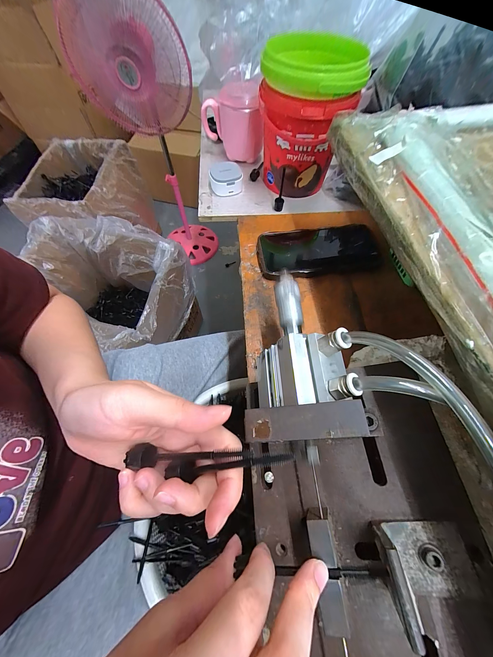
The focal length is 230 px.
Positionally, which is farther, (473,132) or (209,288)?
(209,288)

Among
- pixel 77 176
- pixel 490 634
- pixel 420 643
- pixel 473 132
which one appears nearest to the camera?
pixel 420 643

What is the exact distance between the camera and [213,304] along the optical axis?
45.87 inches

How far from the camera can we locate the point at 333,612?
12.3 cm

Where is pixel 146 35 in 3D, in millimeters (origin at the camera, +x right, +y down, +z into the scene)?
(-277, -812, 647)

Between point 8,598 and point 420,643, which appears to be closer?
point 420,643

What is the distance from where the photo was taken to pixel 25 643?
240 mm

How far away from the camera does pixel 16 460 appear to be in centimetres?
18.7

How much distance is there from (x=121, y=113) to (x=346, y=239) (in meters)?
0.852

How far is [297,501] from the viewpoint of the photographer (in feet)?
0.573

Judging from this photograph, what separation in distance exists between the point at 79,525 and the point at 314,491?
0.910ft

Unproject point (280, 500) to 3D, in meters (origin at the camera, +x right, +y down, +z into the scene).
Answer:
(0.027, 0.136, 0.178)

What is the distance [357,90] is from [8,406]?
495 millimetres

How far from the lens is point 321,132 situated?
1.010ft

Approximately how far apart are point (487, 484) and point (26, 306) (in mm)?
397

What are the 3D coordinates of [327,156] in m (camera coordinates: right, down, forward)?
(0.122, -0.259, 0.349)

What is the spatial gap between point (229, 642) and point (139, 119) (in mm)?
1116

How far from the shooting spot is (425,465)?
162 mm

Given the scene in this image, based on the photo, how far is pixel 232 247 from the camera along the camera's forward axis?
130.9 centimetres

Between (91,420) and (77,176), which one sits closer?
(91,420)

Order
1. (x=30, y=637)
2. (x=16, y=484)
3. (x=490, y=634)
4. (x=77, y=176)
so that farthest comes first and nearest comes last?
1. (x=77, y=176)
2. (x=30, y=637)
3. (x=16, y=484)
4. (x=490, y=634)

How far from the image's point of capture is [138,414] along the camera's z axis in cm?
12.4

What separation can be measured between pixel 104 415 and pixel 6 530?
0.550 ft
